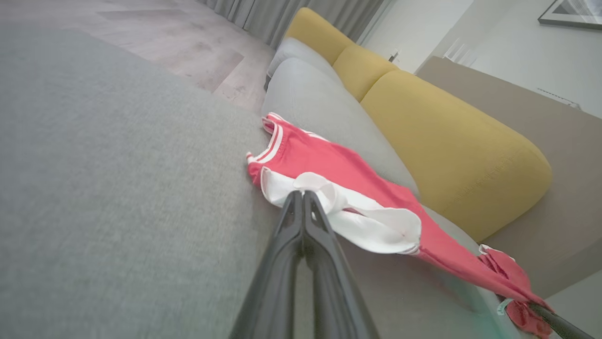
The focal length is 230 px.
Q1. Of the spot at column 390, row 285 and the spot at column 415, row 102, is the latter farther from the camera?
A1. Yes

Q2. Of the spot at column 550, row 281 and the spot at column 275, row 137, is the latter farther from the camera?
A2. No

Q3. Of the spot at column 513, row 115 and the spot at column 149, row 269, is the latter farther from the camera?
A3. No

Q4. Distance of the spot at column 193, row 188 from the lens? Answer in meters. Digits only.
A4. 0.200

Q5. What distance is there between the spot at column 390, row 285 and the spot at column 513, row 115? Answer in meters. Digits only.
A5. 1.175

